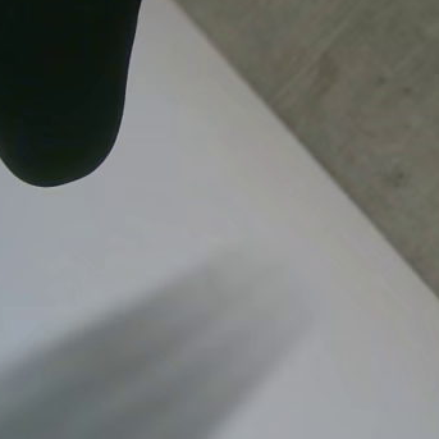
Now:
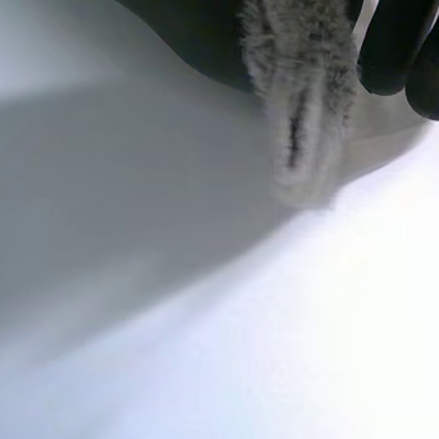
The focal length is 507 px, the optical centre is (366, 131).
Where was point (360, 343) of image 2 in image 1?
out of view
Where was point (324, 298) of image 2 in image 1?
out of view
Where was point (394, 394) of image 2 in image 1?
out of view
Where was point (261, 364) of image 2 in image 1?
out of view
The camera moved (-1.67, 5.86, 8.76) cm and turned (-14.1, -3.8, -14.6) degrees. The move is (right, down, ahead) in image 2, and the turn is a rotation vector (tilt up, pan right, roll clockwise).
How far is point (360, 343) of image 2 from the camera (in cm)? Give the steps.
Match in image 1: out of view, so can't triangulate
Depth ≈ 32.7 cm
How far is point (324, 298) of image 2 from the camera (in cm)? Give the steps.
Match in image 1: out of view, so can't triangulate
Depth ≈ 31.9 cm
